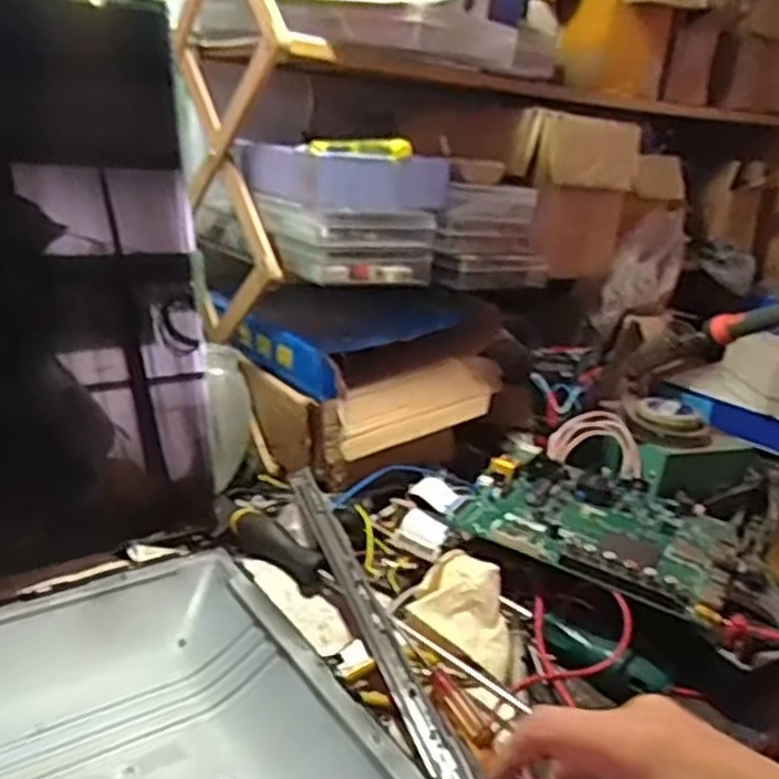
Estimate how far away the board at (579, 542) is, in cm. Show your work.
Edges: (462, 502), (726, 599)
Physical size: about 22.1 cm
Apparent size = sqrt((726 - 462)^2 + (599 - 502)^2) = 281 px
Focal length: about 790 px
Distance from the camera = focal length * physical size / apparent size = 790 * 22.1 / 281 = 62.1 cm
